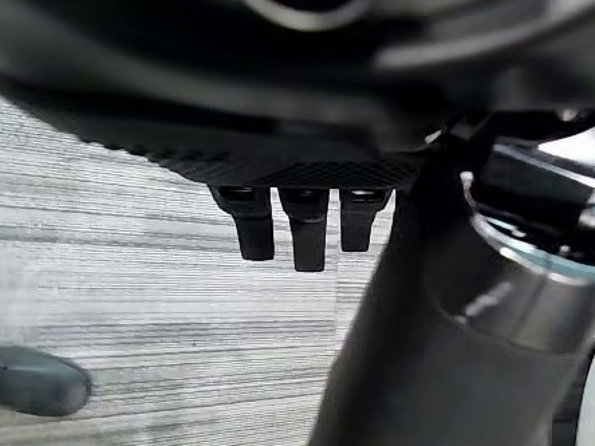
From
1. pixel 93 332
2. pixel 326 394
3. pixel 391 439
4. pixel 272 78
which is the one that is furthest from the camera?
pixel 93 332

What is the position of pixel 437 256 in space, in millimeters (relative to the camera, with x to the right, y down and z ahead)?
(24, 6, 67)

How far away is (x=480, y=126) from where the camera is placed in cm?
6.0

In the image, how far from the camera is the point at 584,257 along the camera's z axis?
0.061 metres

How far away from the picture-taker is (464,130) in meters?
0.062

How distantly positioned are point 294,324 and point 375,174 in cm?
56.2

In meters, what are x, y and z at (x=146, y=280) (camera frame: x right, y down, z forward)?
(-0.198, 0.079, 0.572)

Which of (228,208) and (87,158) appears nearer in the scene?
(228,208)

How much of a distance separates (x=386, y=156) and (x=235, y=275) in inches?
21.57

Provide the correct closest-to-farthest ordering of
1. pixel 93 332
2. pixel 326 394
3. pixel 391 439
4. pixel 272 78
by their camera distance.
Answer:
pixel 272 78
pixel 391 439
pixel 326 394
pixel 93 332

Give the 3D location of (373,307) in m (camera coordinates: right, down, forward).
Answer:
(0.017, 0.019, 0.086)

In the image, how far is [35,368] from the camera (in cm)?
51.5

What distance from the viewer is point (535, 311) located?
60 mm

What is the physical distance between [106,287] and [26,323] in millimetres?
94

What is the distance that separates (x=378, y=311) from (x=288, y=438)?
0.601 meters

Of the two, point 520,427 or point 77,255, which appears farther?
point 77,255

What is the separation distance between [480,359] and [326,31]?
0.057 meters

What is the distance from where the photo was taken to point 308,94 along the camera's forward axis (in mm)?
58

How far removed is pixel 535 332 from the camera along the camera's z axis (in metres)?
0.061

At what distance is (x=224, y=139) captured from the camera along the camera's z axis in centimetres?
6.7

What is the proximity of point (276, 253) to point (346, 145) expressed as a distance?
1.820 feet

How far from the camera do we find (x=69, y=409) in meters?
0.528

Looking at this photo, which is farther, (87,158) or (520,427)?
(87,158)
